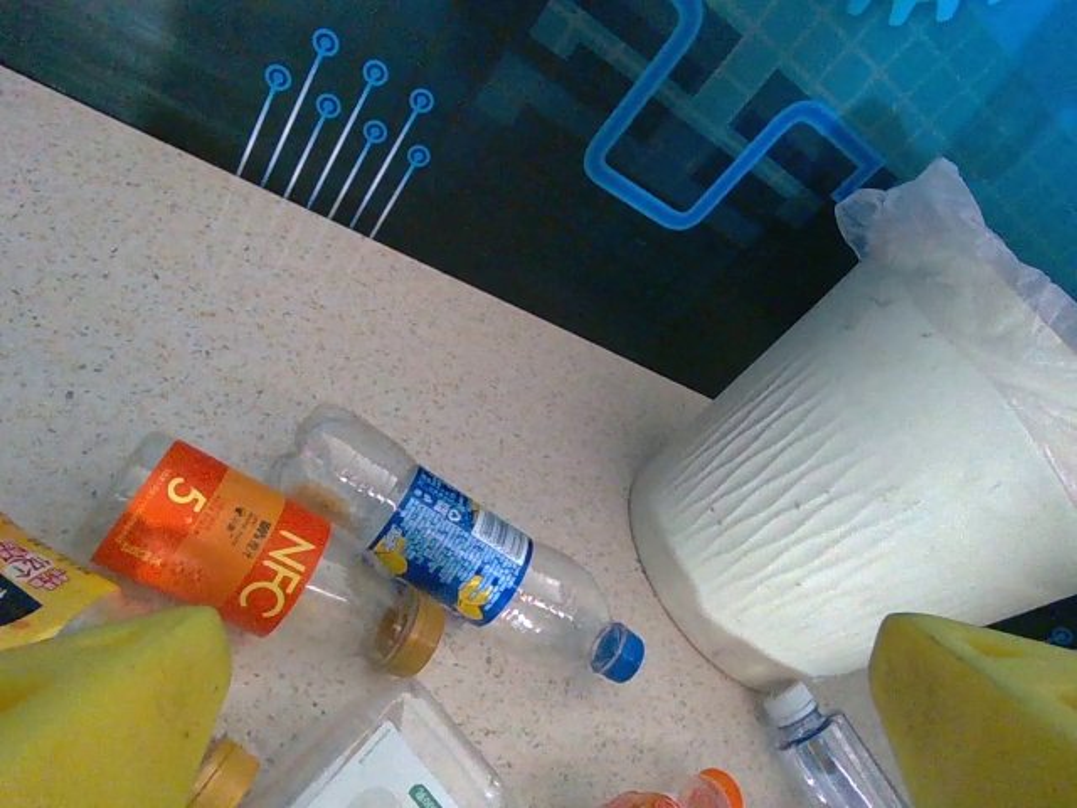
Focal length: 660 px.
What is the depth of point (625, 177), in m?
0.547
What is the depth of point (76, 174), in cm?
40.5
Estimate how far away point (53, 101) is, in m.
0.430
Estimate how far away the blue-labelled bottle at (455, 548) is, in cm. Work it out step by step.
Real size ~ 22.6 cm
Opposite edges: (296, 442), (636, 669)
Size in the image = sqrt((636 - 296)**2 + (669 - 442)**2) = 409 px
Distance = focal length * real size / size in the image = 660 * 22.6 / 409 = 36.5 cm
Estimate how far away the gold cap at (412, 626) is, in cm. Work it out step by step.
Real size ~ 3.9 cm
Opposite edges: (390, 672), (428, 596)
Size in the image = sqrt((428 - 390)**2 + (672 - 596)**2) = 85 px
Distance = focal length * real size / size in the image = 660 * 3.9 / 85 = 30.3 cm
